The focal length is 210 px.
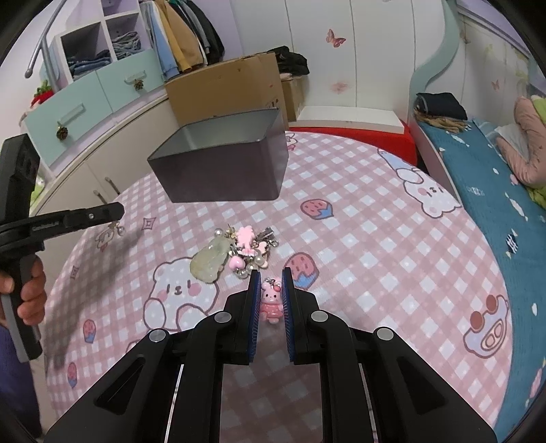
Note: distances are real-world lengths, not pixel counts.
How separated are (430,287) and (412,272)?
0.068ft

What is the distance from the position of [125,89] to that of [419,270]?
3.757 feet

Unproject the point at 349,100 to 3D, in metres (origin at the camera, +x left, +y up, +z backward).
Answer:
(-0.558, 0.878, -1.193)

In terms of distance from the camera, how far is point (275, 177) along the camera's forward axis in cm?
20.7

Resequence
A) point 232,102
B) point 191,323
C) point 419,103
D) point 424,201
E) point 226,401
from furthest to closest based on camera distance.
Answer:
point 419,103, point 232,102, point 424,201, point 191,323, point 226,401

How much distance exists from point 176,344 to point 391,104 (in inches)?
63.46

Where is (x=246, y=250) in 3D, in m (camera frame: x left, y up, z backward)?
(0.017, -0.019, -0.160)

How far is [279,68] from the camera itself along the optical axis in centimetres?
93.3

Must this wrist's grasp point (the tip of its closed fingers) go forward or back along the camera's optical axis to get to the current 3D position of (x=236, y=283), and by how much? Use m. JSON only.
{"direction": "forward", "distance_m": 0.034}

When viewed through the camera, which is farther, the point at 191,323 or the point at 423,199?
the point at 423,199

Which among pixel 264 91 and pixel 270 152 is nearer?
pixel 270 152

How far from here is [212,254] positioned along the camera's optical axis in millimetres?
176

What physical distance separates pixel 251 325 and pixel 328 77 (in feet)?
5.004

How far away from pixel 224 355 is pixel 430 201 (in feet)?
0.753

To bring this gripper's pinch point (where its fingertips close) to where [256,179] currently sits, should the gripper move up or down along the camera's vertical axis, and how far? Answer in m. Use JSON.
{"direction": "up", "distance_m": 0.082}

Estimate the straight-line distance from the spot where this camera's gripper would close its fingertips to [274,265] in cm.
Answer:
3.9

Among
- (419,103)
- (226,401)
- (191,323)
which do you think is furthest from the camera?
(419,103)

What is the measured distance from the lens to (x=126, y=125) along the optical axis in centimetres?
64.6

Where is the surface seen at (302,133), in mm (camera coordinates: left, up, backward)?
(-54, 149, -312)

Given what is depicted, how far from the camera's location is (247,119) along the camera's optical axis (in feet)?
0.802

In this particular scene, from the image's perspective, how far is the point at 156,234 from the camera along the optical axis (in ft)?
0.723

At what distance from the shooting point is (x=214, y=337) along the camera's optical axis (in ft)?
0.203

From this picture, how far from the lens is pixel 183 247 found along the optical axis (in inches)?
7.83

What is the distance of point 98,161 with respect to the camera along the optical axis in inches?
22.24

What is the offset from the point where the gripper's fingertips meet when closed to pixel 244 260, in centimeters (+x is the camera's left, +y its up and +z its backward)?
(2.0, 1.0, -3.4)

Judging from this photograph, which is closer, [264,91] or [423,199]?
[423,199]

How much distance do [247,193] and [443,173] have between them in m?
0.926
